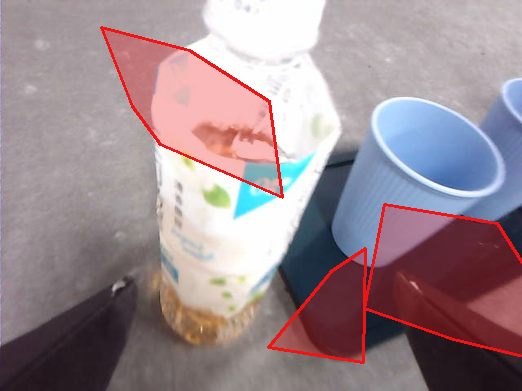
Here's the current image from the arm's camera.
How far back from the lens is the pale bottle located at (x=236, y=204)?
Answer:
Approximately 0.119m.
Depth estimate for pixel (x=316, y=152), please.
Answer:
Approximately 0.117m.
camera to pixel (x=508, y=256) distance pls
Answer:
Approximately 0.326m.
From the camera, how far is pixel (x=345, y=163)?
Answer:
Approximately 0.359m.
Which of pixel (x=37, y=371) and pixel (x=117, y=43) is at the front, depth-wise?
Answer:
Pixel (x=37, y=371).
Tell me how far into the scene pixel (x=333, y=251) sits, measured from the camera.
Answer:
Approximately 0.293m.
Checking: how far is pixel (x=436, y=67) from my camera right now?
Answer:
Approximately 0.520m.
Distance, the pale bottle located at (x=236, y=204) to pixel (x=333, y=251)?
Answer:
Approximately 0.190m.
